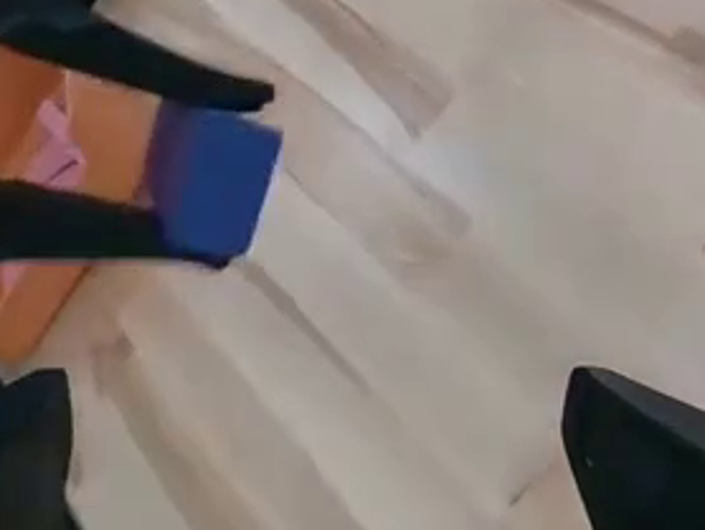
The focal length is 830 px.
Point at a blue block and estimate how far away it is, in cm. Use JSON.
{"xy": [216, 150], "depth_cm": 14.5}
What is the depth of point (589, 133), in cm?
33.9
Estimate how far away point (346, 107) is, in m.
0.42
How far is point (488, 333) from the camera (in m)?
0.35
